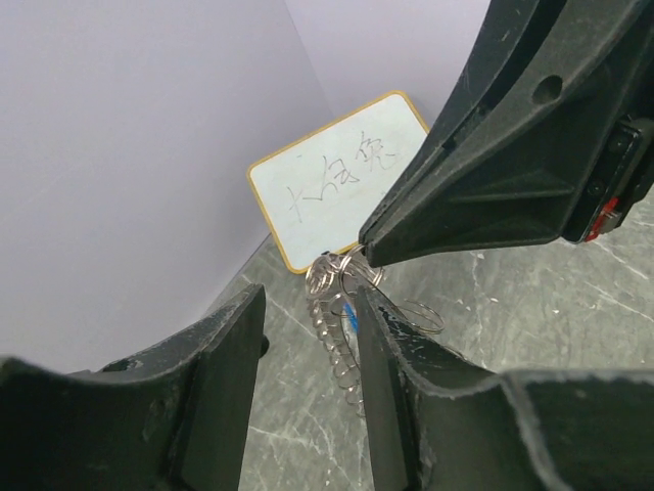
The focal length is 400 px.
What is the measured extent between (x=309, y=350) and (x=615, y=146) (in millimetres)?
458

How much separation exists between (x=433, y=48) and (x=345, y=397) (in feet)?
1.776

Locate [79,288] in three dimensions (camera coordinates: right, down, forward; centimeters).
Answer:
(-34.3, 5.7, 55.1)

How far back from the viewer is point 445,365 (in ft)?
0.255

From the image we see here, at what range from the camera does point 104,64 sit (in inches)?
20.80

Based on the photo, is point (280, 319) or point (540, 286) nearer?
point (540, 286)

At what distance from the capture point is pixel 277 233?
2.113 ft

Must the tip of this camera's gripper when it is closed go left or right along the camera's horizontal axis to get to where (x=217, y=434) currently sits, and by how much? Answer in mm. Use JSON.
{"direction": "left", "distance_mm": 25}

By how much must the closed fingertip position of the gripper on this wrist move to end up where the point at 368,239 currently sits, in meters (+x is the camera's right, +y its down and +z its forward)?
(0.015, -0.022, 0.004)

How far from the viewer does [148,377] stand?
6.5 cm

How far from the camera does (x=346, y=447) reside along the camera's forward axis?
429 millimetres

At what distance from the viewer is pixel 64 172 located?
1.691ft

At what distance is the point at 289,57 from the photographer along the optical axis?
2.479ft

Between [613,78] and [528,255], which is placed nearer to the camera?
[613,78]

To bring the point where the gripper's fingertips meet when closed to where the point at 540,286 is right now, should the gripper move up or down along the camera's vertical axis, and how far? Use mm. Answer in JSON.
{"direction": "down", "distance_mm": 27}

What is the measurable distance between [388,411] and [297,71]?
2.626ft

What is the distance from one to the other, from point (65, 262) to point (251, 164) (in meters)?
0.343

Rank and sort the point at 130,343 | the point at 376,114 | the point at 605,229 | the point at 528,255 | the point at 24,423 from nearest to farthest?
the point at 24,423
the point at 605,229
the point at 528,255
the point at 130,343
the point at 376,114

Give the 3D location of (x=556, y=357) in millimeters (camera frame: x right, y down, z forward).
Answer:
(237, 112, 408)

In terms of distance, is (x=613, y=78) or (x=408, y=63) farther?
(x=408, y=63)

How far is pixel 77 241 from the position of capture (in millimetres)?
540

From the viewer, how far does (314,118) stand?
2.735 ft

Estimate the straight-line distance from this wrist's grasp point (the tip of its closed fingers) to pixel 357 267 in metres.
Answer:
0.026

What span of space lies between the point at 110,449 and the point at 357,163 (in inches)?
24.65

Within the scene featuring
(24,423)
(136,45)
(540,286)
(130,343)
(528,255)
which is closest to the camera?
(24,423)

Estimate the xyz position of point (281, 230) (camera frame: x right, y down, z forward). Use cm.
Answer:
(-7.1, -2.8, 64.4)

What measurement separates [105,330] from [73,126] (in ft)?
0.951
